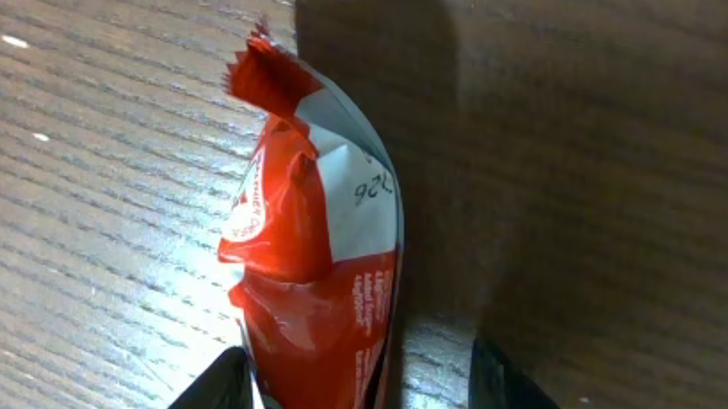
[INFO] the spot at (52, 320) depth: 12 centimeters
[INFO] the spot at (415, 312) depth: 10 centimeters
[INFO] the spot at (556, 75) depth: 9 centimeters
[INFO] the spot at (200, 72) depth: 10 centimeters
[INFO] the spot at (686, 226) depth: 9 centimeters
[INFO] the spot at (477, 333) depth: 10 centimeters
[INFO] sensor-to-spot at (609, 249) distance: 9 centimeters
[INFO] d(the spot at (686, 226), the spot at (556, 75)): 3 centimeters
